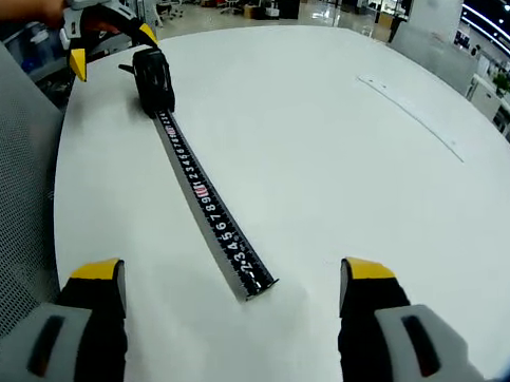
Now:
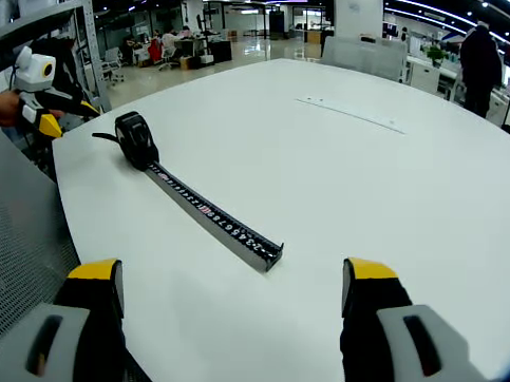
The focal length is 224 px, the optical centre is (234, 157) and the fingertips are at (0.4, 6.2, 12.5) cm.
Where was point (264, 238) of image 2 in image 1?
[257, 259]
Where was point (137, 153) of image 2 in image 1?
[149, 97]
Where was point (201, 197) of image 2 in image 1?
[202, 171]
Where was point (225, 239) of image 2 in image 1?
[211, 241]
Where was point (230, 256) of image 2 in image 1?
[210, 265]
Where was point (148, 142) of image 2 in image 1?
[164, 86]
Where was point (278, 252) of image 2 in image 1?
[268, 285]
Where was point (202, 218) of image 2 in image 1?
[193, 202]
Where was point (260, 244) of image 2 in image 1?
[251, 264]
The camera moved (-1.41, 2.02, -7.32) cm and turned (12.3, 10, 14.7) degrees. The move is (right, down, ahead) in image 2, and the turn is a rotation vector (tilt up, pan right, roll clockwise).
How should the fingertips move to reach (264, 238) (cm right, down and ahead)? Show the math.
Same point in image 1: (257, 259)
Lens distortion: small
Corrected for the turn = (257, 259) rotated by (-12.3, -10, -14.7) degrees = (253, 316)
Disparity in y = 316 - 238 = 78 px
Pixels from centre = 316 - 157 = 159 px
Depth = (focal length * move down - pixels from centre * move ahead) / disparity = (224 * 2.02 - 159 * (-7.32)) / 78 = (452.48 - (-1163.88)) / 78 = 1616.36 / 78 = 20.7 cm
Right of the camera ≈ 2.9 cm
Down from the camera ≈ 7.9 cm
From the fingertips = (right, down, depth) - fingertips = (2.9, 7.9, 20.7) - (0.4, 6.2, 12.5) = (2.5, 1.7, 8.2) cm
Between the fingers? no
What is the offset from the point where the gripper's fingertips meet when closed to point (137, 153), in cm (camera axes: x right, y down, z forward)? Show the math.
Same point in image 1: (149, 97)
Lens distortion: small
Corrected for the turn = (149, 97) rotated by (-12.3, -10, -14.7) degrees = (96, 173)
Disparity in x = 96 - 137 = -41 px
Pixels from centre = 96 - 234 = -138 px
Depth = (focal length * move right - pixels from centre * move ahead) / disparity = (224 * (-1.41) - (-138) * (-7.32)) / (-41) = (-315.84 - 1010.16) / (-41) = -1326 / (-41) = 32.3 cm
Right of the camera ≈ -14.9 cm
Down from the camera ≈ -0.6 cm
From the fingertips = (right, down, depth) - fingertips = (-14.9, -0.6, 32.3) - (0.4, 6.2, 12.5) = (-15.3, -6.8, 19.8) cm
Between the fingers? no
